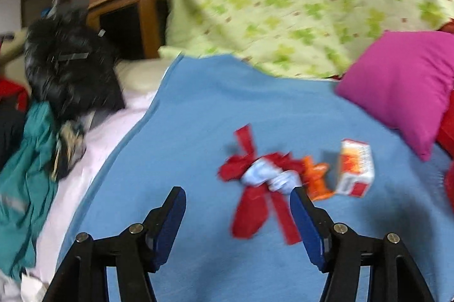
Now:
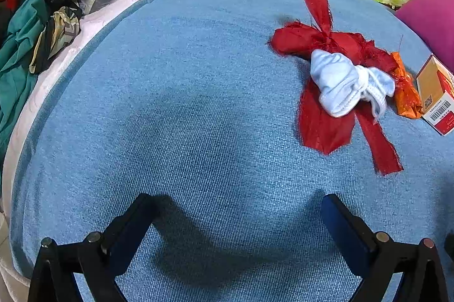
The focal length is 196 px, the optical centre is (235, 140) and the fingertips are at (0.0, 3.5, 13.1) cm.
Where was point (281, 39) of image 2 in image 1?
[223, 171]
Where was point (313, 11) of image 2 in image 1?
[244, 146]
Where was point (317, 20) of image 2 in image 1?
[247, 151]
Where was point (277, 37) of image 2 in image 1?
[221, 170]
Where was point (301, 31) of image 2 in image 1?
[236, 163]
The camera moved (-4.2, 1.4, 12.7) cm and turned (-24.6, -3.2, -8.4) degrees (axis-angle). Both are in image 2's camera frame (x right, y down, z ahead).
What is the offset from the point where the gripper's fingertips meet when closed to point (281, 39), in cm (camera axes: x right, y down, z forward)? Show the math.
In image 1: (223, 171)
Lens distortion: too large to triangulate
Depth: about 16.1 cm
Right of the camera: about 4.2 cm
Down from the camera: about -9.4 cm
From the fingertips = (right, down, depth) - fingertips = (4.2, -9.4, 16.1) - (0.0, 3.5, 13.1) = (4.2, -12.9, 3.0) cm
Would the fingertips close on that exact spot? no
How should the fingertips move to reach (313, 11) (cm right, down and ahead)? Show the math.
In image 1: (244, 146)
Lens distortion: too large to triangulate
Depth: about 14.7 cm
Right of the camera: about 7.5 cm
Down from the camera: about -12.3 cm
From the fingertips = (right, down, depth) - fingertips = (7.5, -12.3, 14.7) - (0.0, 3.5, 13.1) = (7.5, -15.8, 1.6) cm
Would the fingertips close on that exact spot? no
